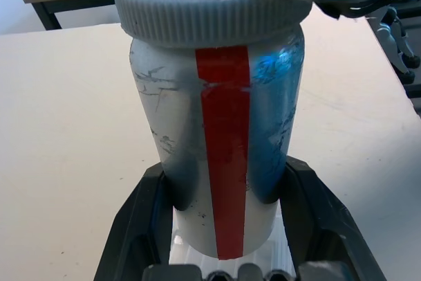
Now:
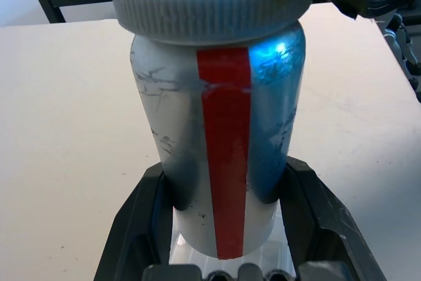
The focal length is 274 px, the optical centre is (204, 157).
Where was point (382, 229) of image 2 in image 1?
[371, 225]
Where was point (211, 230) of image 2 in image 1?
on the gripper
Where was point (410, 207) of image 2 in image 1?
[398, 202]
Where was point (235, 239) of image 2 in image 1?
on the gripper
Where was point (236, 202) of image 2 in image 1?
on the gripper
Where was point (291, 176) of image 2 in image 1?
on the gripper
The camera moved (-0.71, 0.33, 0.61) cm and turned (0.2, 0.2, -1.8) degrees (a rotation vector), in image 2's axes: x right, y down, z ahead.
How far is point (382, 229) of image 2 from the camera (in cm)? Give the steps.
Same point in image 1: (371, 225)
Lens distortion: small
With the camera's turn undone = (371, 225) rotated by (-0.2, -0.2, 1.8) degrees = (368, 231)
Disparity in x = 368 - 382 = -14 px
Pixels from centre = 368 - 204 = 164 px
Depth = (focal length × move right - pixels from centre × move ahead) / disparity = (274 × (-0.71) - 164 × 0.61) / (-14) = (-194.54 - 100.04) / (-14) = -294.58 / (-14) = 21.0 cm
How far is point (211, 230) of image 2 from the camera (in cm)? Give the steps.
Same point in image 1: it moves with the camera, so can't triangulate
Depth by eye ≈ 11.1 cm
